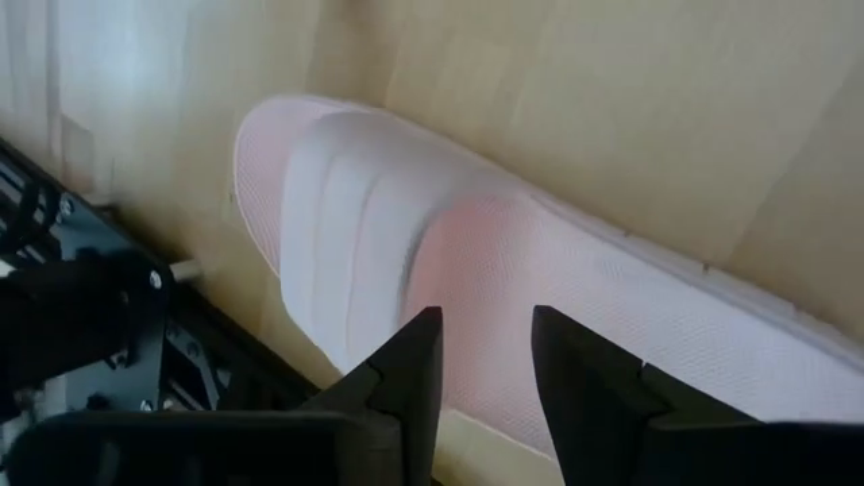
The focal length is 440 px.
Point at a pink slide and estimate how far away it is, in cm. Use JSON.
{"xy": [397, 228], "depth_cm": 12.3}
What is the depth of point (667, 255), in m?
0.141
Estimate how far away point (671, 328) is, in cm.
13.6
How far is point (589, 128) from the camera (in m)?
0.148
